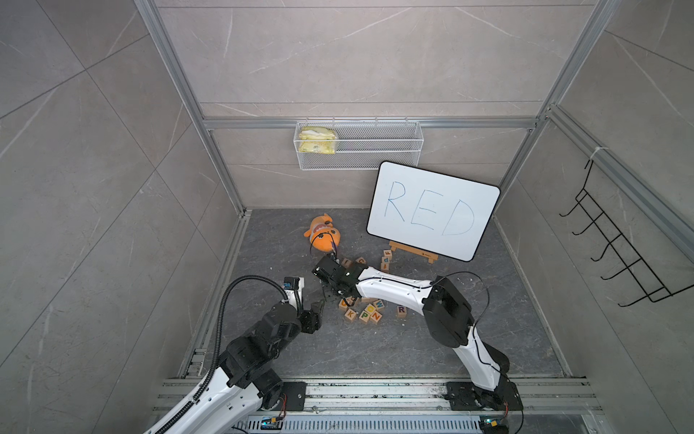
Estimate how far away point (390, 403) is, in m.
0.743
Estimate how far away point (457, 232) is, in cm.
94.9
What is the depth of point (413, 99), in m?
0.886
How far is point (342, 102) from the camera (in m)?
0.896
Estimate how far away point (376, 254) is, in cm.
107.1
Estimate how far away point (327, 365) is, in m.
0.810
